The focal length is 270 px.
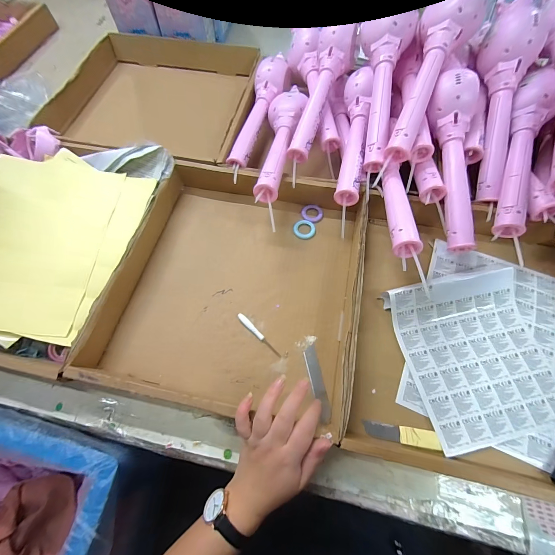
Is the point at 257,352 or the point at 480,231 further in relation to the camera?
the point at 480,231

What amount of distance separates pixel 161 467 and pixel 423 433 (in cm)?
40.6

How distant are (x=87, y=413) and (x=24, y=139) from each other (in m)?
0.49

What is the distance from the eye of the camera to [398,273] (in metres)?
0.44

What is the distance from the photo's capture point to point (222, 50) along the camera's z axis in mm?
649

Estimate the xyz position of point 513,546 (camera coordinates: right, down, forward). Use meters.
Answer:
(0.259, 0.295, 0.300)

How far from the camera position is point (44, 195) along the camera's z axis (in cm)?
44.4

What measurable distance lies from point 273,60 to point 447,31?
30.5cm

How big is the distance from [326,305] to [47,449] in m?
0.40

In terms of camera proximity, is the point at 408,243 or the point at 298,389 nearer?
the point at 298,389

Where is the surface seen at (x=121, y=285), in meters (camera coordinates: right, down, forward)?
(-0.236, 0.013, 0.411)

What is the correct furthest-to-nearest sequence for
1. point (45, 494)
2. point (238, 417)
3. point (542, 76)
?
point (45, 494)
point (542, 76)
point (238, 417)

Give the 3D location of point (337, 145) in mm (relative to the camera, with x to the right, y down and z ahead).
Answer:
(108, -238, 490)

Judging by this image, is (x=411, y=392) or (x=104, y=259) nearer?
(x=411, y=392)

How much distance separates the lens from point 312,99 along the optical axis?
480 mm

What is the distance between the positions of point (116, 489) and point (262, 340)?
243 mm

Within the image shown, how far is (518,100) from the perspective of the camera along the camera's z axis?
427 millimetres

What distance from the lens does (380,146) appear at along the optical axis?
0.42 meters

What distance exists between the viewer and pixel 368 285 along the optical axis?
17.22 inches

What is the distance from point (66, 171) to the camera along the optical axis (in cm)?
47.4

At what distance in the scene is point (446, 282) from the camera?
1.282 feet

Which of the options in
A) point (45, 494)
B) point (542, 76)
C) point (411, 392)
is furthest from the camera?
point (45, 494)

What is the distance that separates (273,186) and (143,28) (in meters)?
0.60
